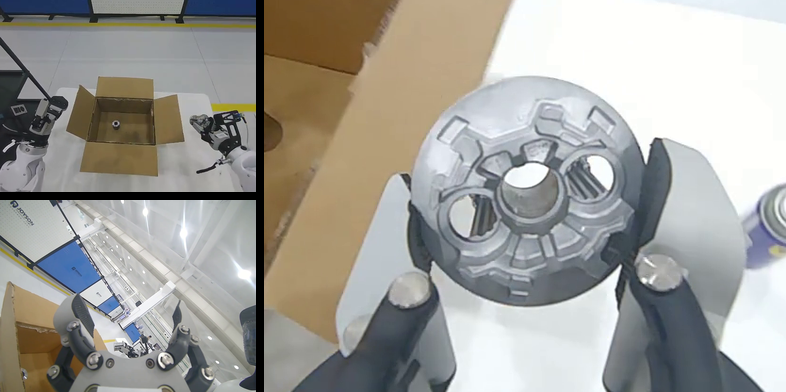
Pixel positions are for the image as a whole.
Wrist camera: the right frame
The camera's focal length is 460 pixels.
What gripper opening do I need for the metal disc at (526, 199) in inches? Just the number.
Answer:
2.1
